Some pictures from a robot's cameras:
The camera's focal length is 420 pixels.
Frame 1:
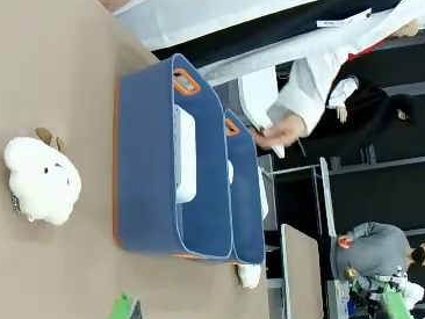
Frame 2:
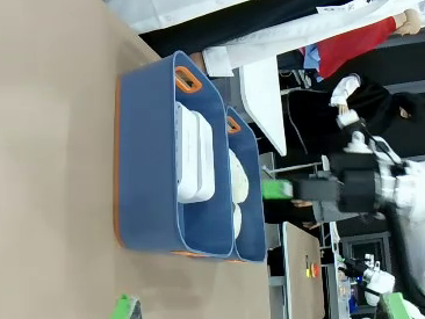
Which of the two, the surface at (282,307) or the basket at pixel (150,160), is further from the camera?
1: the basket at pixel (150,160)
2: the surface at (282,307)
2: the surface at (282,307)
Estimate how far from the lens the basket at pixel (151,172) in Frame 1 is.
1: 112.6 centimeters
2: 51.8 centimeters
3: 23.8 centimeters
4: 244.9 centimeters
2: 51.8 centimeters
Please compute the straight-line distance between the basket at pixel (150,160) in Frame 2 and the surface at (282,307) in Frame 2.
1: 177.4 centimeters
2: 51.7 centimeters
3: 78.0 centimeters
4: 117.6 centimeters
1: 177.4 centimeters
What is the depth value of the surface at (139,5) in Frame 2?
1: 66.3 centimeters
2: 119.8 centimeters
1: 66.3 centimeters
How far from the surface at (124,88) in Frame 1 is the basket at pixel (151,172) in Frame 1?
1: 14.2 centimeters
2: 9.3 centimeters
1: 14.2 centimeters
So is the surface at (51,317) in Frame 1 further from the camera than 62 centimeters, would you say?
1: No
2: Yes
1: No
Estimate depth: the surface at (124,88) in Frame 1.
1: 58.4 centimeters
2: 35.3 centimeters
1: 58.4 centimeters
